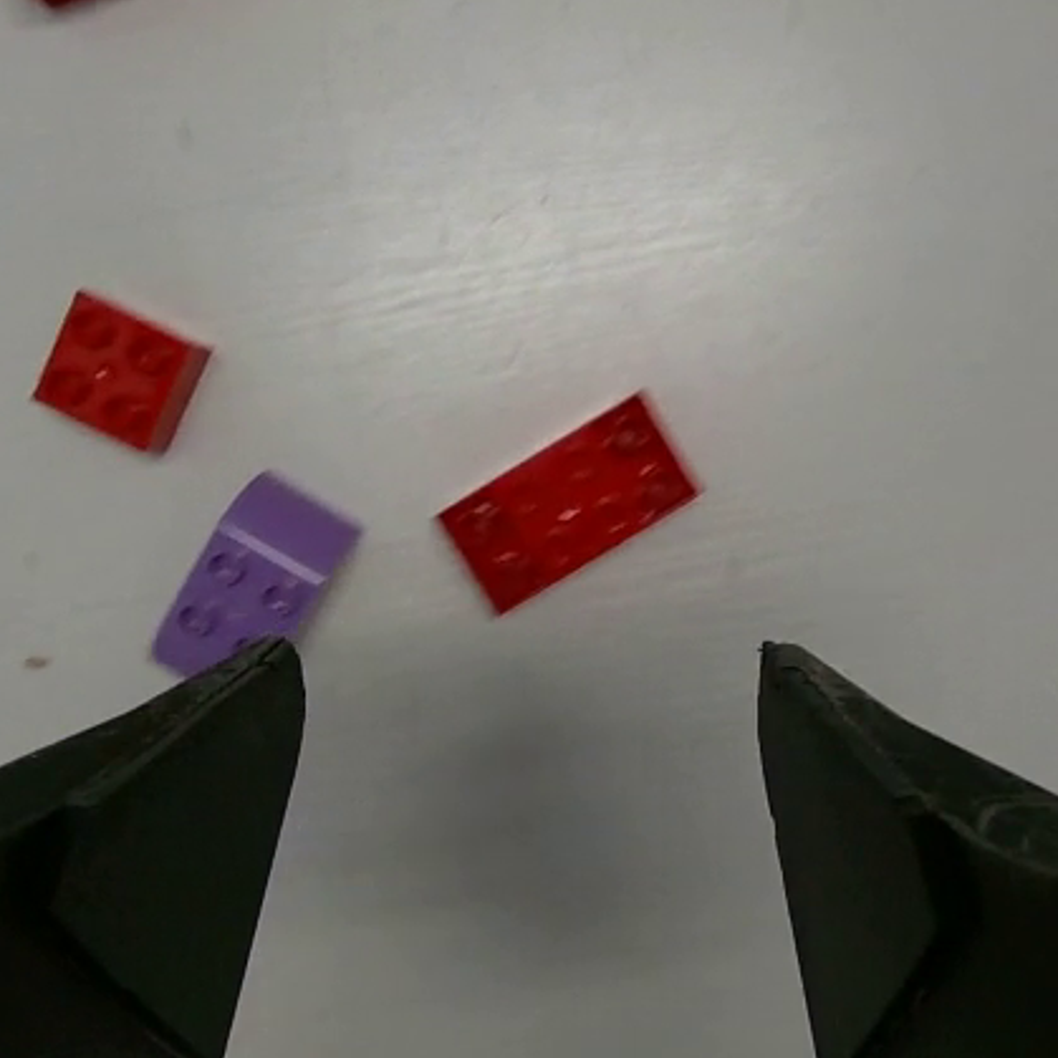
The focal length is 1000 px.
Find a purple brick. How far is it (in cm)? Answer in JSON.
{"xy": [263, 569], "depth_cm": 26.0}
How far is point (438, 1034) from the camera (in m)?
0.297
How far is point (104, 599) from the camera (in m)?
0.280
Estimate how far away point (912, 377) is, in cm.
27.5
